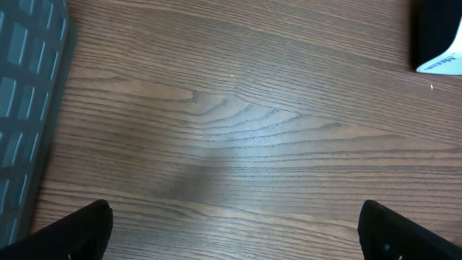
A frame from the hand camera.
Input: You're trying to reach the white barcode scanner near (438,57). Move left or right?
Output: right
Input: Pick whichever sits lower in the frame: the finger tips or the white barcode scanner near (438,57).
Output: the finger tips
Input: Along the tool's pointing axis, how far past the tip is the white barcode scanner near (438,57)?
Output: 210 millimetres
